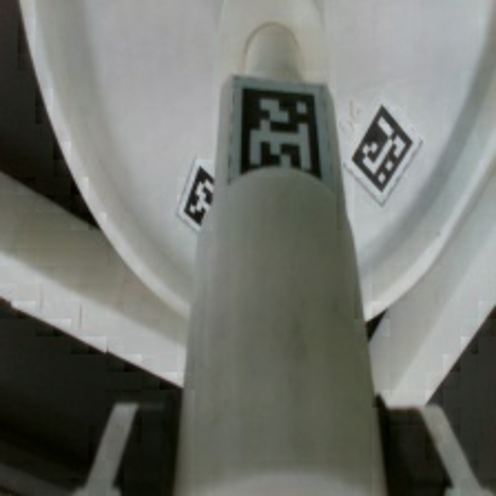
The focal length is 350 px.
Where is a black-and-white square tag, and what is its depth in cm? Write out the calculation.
Pixel: (390, 142)
Edge pixels: (361, 140), (406, 167)
Apparent size = √((406 - 361)² + (167 - 140)²) = 52 px
Real size ≈ 2.4 cm
Distance from the camera = focal length · real size / apparent size = 350 · 2.4 / 52 = 16.2 cm
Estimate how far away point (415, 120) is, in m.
0.163
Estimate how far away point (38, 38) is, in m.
0.144
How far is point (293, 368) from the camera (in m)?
0.067
